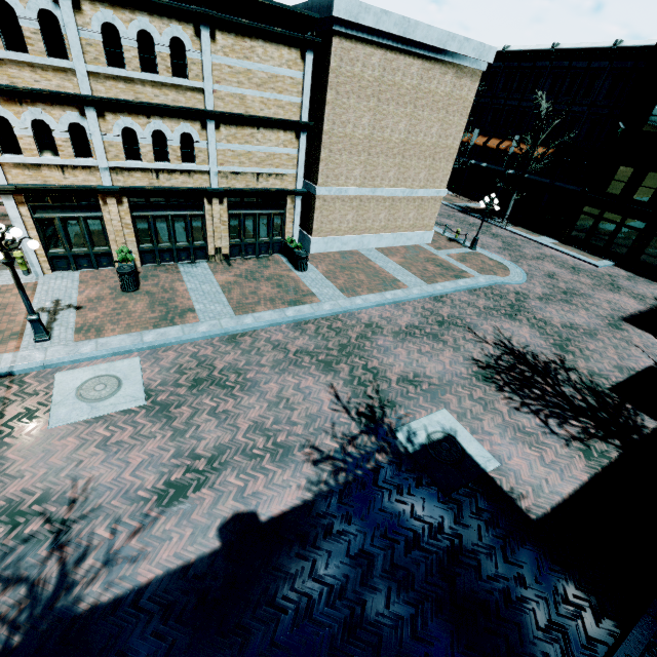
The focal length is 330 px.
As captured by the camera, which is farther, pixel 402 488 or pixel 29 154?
pixel 29 154

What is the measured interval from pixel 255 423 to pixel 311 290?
25.0 ft

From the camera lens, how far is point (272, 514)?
22.6 feet

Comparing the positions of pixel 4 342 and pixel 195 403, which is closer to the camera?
pixel 195 403

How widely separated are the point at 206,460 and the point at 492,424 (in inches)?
315

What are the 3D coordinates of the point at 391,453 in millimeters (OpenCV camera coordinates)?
(1635, 3230, 8508)

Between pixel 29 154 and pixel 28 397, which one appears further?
pixel 29 154

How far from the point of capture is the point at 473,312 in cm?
1547

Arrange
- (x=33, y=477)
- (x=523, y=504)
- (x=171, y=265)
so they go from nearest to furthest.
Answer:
1. (x=33, y=477)
2. (x=523, y=504)
3. (x=171, y=265)

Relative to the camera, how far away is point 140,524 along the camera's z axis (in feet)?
21.1

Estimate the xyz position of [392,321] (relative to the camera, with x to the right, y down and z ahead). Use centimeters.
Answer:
(270, -28, 1383)

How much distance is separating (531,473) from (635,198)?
25.5m

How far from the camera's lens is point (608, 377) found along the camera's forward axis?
12.6m

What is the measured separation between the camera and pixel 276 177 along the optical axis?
15305mm

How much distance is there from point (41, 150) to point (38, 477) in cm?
1082

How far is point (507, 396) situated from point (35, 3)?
18.4m

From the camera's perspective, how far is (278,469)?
7.73 metres

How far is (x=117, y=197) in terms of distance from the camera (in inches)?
504

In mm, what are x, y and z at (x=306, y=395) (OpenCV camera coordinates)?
(-656, 1999, 9766)

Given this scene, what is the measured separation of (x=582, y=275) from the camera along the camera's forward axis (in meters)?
21.7

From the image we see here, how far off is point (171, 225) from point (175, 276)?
2.28 meters

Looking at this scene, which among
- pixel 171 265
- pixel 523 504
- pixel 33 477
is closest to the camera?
pixel 33 477

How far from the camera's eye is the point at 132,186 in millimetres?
12766
